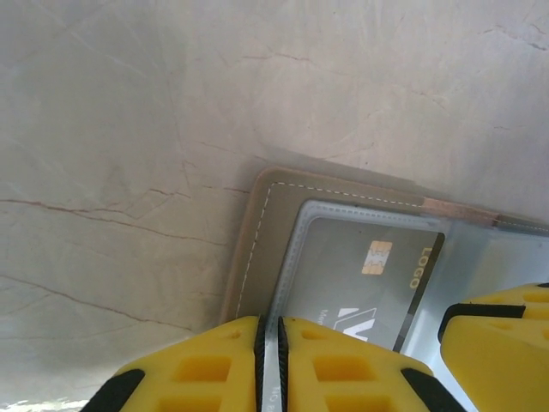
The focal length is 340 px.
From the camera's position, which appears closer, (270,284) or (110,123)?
(110,123)

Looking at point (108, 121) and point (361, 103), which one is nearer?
point (108, 121)

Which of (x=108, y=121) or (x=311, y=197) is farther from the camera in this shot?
(x=311, y=197)

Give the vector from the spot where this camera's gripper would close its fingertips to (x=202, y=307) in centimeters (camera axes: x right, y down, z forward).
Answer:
(-2.0, -0.7, 0.0)

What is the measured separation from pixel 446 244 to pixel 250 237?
75 mm

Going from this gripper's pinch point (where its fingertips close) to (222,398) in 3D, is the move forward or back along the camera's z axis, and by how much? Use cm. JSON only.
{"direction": "back", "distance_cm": 3.8}

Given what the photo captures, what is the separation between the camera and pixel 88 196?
0.237 ft

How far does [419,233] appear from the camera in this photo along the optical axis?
110 millimetres

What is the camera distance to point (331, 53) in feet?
0.274

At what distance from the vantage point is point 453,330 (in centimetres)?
10.2

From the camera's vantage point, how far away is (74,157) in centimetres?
6.9

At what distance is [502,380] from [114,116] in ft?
0.373

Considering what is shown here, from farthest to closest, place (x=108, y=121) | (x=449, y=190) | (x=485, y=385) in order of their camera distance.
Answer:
(x=449, y=190) → (x=485, y=385) → (x=108, y=121)

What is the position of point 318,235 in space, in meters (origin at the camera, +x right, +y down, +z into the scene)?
(0.014, 0.008, 0.094)

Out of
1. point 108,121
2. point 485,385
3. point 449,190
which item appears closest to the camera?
point 108,121

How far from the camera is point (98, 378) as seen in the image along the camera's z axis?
0.088 meters

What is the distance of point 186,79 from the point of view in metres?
0.072

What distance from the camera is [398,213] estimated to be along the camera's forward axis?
4.11 inches

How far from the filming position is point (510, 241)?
5.45 inches

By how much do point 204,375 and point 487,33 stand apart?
123 mm

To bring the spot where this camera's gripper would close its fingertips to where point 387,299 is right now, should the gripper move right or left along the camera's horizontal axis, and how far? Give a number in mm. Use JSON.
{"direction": "right", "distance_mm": 38}

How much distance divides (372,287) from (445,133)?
0.055 metres

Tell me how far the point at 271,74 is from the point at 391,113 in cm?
3.9

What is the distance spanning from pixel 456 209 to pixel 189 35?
4.05 inches

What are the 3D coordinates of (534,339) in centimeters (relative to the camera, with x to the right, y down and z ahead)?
(6.6, 3.3, 8.3)

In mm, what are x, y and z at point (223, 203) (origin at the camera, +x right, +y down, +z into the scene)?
(-12, -1, 85)

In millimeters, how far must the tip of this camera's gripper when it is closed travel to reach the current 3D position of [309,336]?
18
